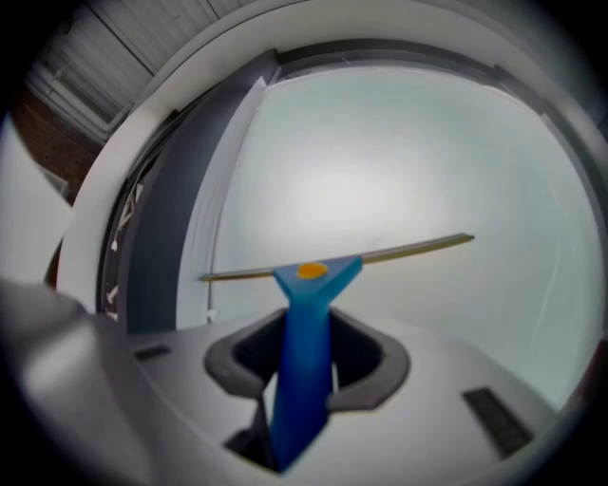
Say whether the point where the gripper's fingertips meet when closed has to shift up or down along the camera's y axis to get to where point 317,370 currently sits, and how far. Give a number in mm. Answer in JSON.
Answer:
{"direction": "down", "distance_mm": 33}

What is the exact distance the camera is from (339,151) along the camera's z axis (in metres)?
0.201

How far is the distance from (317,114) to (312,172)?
0.175 m

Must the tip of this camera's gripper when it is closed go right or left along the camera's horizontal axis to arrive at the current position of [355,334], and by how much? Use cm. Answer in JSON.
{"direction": "right", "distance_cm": 3.6}

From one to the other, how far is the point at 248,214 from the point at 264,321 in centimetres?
17.2

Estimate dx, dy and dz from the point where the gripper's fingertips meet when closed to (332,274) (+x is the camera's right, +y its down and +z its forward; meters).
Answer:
(0.028, -0.024, 0.012)

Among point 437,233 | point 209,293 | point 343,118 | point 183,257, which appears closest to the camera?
point 437,233

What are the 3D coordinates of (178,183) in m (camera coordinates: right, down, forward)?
(-0.182, -0.081, 0.153)

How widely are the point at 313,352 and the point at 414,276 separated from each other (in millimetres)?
127

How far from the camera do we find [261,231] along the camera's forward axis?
0.197m

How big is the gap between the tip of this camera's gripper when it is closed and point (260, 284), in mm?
87

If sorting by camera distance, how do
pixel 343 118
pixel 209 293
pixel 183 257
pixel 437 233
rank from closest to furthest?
1. pixel 437 233
2. pixel 183 257
3. pixel 209 293
4. pixel 343 118

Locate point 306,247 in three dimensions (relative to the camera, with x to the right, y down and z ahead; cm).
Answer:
(-0.1, 0.8, 17.3)

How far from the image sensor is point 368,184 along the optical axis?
6.83 inches

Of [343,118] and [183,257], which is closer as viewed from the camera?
[183,257]

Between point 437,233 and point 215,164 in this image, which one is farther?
point 215,164

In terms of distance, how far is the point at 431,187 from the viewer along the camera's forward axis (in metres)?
0.148

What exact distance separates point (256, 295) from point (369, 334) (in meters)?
0.149

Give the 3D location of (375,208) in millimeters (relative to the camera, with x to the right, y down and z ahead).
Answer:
(84, -40, 162)

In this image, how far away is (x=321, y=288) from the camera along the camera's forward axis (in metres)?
0.107

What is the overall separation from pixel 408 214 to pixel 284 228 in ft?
0.519

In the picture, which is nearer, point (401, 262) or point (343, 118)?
point (401, 262)

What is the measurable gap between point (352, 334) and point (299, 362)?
0.041m

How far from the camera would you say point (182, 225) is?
0.163m

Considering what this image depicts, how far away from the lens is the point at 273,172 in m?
0.225

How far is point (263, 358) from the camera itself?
7.4 cm

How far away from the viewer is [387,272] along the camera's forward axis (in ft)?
0.459
